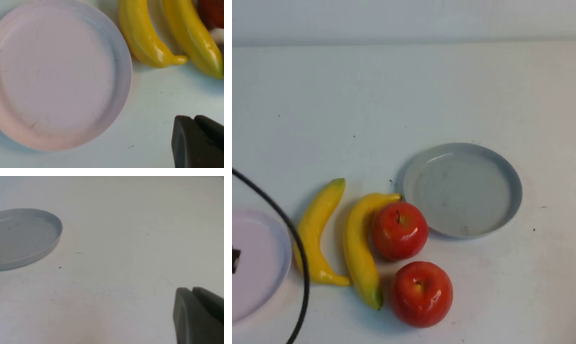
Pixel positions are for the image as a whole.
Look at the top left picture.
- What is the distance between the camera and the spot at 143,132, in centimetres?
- Approximately 29.7 centimetres.
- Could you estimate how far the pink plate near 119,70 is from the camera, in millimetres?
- Approximately 294 millimetres.
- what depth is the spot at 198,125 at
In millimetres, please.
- Approximately 98 millimetres.
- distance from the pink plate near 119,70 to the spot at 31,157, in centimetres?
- Approximately 16.1 centimetres.
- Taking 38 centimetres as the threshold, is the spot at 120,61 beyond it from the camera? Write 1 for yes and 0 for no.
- 0
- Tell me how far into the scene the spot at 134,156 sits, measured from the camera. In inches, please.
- Approximately 11.5 inches.
